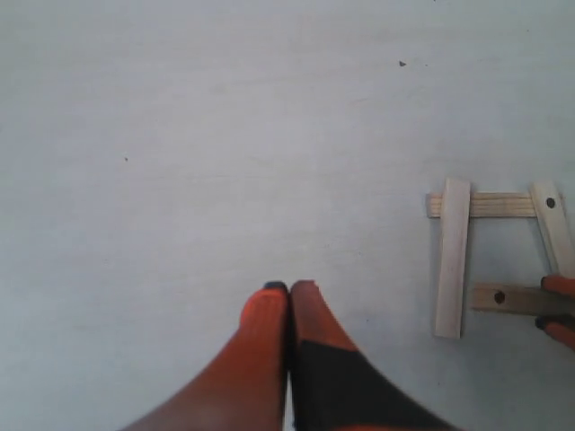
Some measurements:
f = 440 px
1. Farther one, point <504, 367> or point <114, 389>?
I think point <504, 367>.
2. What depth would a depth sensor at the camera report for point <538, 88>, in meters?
The camera is 0.38 m from point <538, 88>.
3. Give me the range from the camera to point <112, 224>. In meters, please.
It's about 0.28 m away.
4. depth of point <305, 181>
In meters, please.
Depth: 0.31 m.
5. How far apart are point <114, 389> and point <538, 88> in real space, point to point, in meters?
approx 0.39 m
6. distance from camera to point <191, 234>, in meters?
Close to 0.29 m.
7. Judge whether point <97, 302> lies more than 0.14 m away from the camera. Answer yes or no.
Yes
